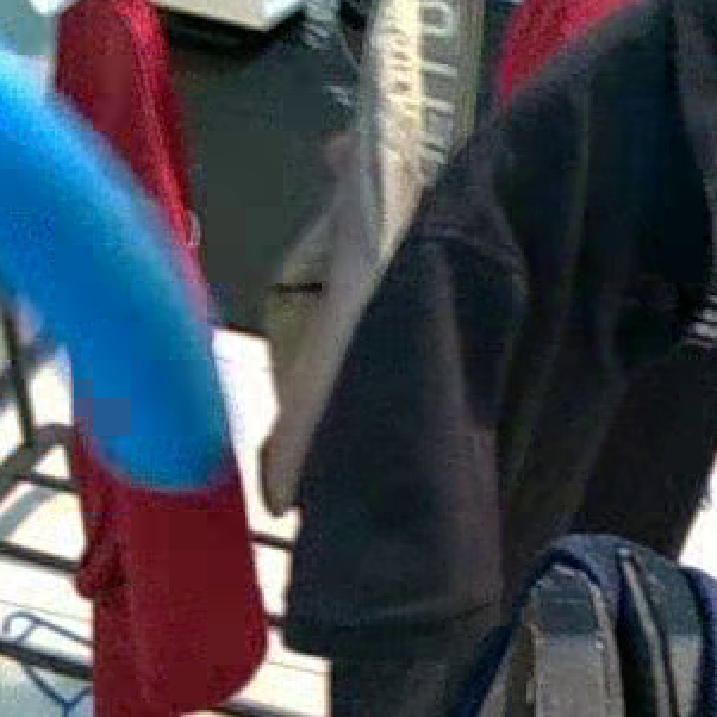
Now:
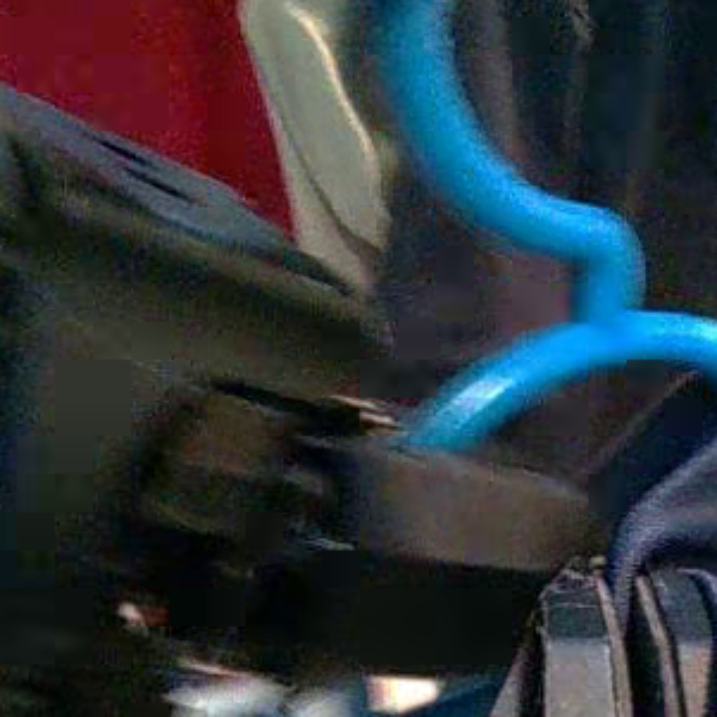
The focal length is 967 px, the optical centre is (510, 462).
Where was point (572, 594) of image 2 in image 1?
on the gripper
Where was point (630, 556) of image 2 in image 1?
on the gripper
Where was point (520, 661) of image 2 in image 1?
on the gripper
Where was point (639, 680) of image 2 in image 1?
on the gripper
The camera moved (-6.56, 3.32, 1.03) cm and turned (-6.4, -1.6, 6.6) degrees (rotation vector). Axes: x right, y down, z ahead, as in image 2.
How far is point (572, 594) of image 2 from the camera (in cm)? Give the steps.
In image 1: it moves with the camera, so can't triangulate
Depth ≈ 9.2 cm
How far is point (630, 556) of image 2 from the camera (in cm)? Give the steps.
In image 1: it moves with the camera, so can't triangulate
Depth ≈ 10.3 cm
